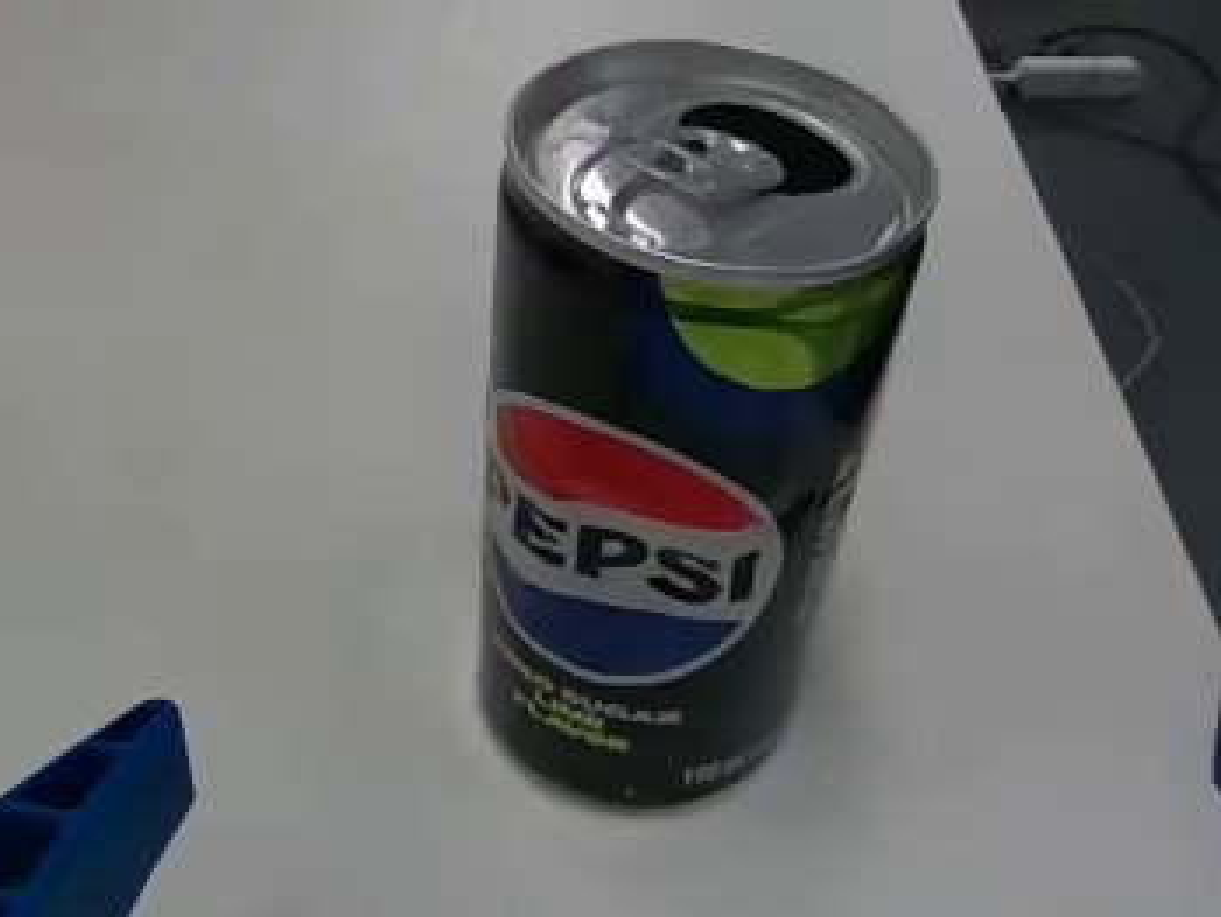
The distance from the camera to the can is 15.1 cm.
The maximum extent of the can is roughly 11.1 cm.
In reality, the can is 4.8 cm wide.
